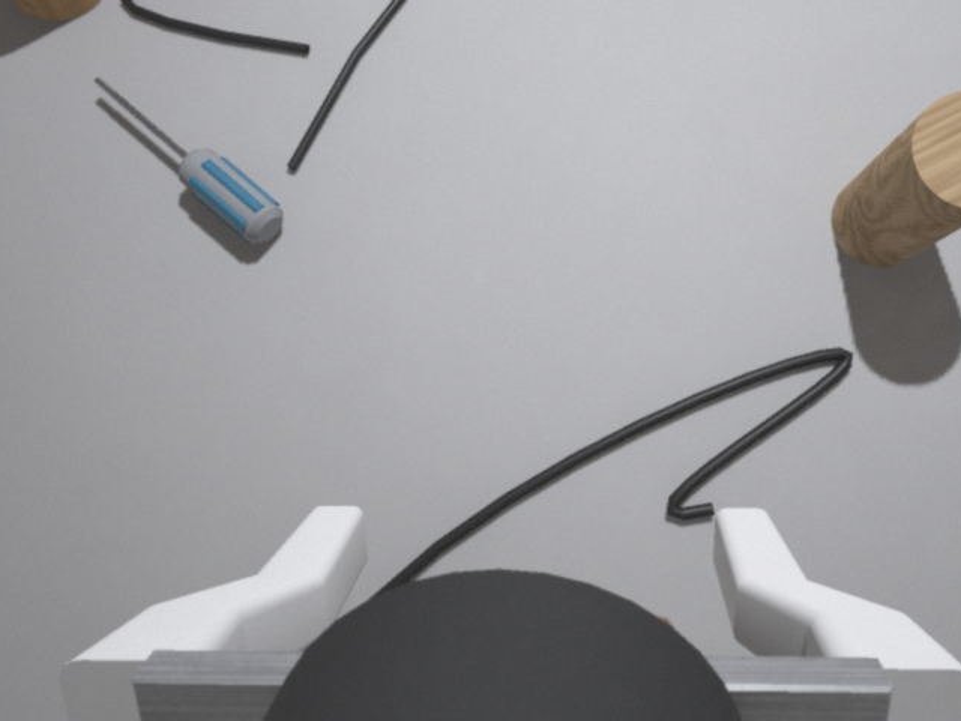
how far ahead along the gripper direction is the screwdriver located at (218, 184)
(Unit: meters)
0.220 m.

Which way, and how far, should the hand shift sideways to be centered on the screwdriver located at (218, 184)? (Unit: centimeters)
Left by 15.5 cm.

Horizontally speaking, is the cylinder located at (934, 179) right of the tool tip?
Yep.

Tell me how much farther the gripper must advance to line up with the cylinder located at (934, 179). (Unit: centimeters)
16.3 cm.

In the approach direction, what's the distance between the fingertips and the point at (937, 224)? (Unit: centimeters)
17.7 cm.

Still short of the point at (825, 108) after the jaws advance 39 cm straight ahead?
Nope.

